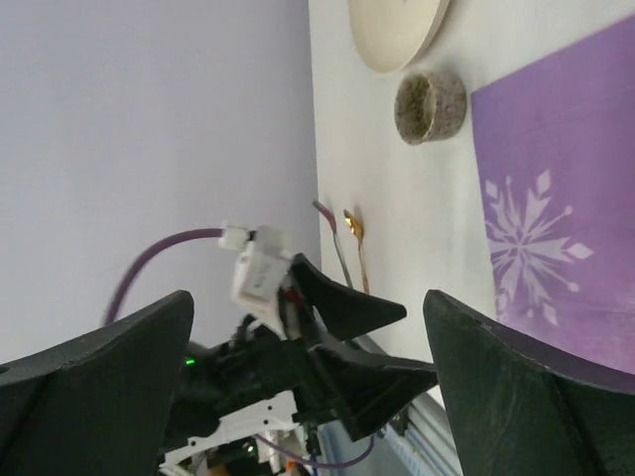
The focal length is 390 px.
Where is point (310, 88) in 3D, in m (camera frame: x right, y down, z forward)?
(-0.015, -0.310, 0.789)

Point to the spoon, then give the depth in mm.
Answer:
(354, 226), 625 mm

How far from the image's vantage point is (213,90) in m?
0.730

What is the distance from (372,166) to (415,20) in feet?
0.630

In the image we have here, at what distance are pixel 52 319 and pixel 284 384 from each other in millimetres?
651

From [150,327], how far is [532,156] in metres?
0.308

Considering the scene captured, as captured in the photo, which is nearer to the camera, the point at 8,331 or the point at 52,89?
the point at 52,89

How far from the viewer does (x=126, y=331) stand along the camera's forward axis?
0.098 metres

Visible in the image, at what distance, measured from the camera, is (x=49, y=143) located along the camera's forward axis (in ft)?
2.168

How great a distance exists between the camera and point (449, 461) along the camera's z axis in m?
0.480

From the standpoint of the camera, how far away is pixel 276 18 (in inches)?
28.86

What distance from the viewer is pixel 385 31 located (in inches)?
18.77

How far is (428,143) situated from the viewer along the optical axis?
1.406ft

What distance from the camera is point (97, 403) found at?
8.3 cm

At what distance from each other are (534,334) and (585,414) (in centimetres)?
30.7

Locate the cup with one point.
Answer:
(431, 105)

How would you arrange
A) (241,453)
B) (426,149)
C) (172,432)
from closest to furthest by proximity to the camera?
(172,432) < (426,149) < (241,453)

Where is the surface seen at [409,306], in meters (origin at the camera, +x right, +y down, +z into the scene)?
(0.121, 0.087, 0.514)
